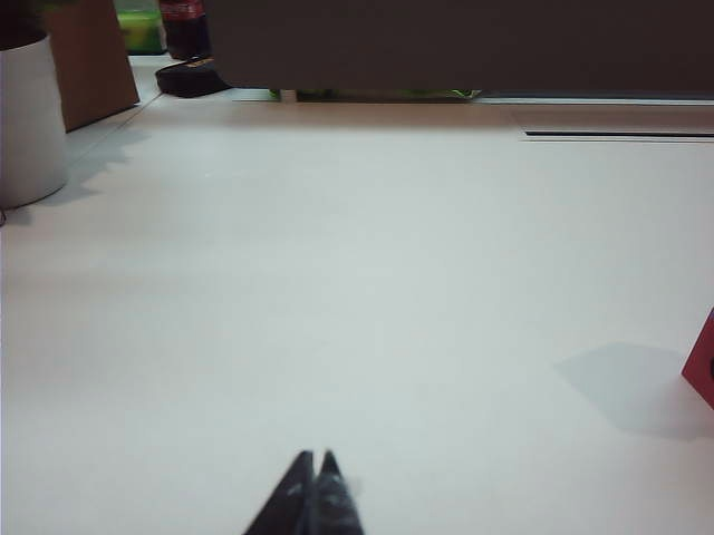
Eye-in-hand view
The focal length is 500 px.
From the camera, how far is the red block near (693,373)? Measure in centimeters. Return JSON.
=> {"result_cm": 29.5}
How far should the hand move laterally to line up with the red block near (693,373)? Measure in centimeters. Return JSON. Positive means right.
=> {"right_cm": 19.7}
